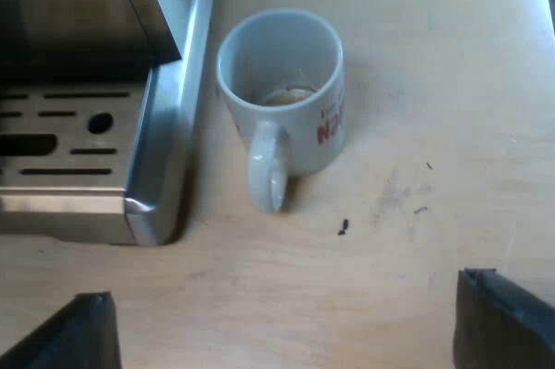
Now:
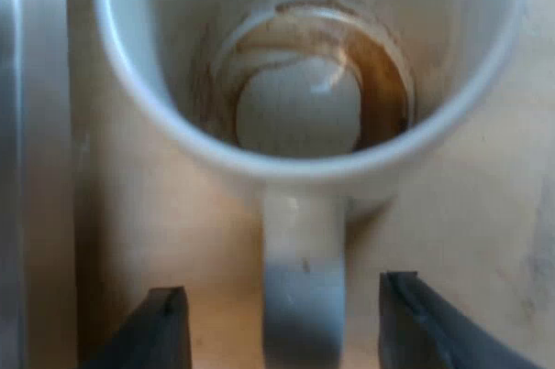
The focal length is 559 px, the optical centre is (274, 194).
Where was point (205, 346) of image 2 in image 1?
[229, 220]
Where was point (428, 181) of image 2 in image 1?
[340, 164]
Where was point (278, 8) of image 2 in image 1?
[286, 88]
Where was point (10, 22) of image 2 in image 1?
[179, 74]
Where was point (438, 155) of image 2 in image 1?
[346, 153]
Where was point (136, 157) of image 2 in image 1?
[214, 142]
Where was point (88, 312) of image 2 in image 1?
[182, 201]
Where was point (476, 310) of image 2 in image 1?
[351, 218]
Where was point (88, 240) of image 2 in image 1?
[187, 172]
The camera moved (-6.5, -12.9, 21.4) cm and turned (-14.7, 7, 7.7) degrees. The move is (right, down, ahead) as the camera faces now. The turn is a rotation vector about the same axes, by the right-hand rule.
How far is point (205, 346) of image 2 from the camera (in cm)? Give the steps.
Match in image 1: (229, 220)
Lens distortion: small
Without the rotation = (229, 220) rotated by (14.7, -7, -7.7) degrees = (152, 85)
Parallax in y = 85 − 346 = -261 px
Pixels from centre = 85 − 194 = -109 px
Depth = (focal length × move down − pixels from centre × move ahead) / parallax = (559 × (-12.9) − (-109) × 21.4) / (-261) = (-7211.1 − (-2332.6)) / (-261) = -4878.5 / (-261) = 18.7 cm
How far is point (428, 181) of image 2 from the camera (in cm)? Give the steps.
Match in image 1: (340, 164)
Lens distortion: small
Without the rotation = (340, 164) rotated by (14.7, -7, -7.7) degrees = (258, 11)
Parallax in x = 258 − 428 = -170 px
Pixels from centre = 258 − 274 = -16 px
Depth = (focal length × move right − pixels from centre × move ahead) / parallax = (559 × (-6.5) − (-16) × 21.4) / (-170) = (-3633.5 − (-342.4)) / (-170) = -3291.1 / (-170) = 19.4 cm
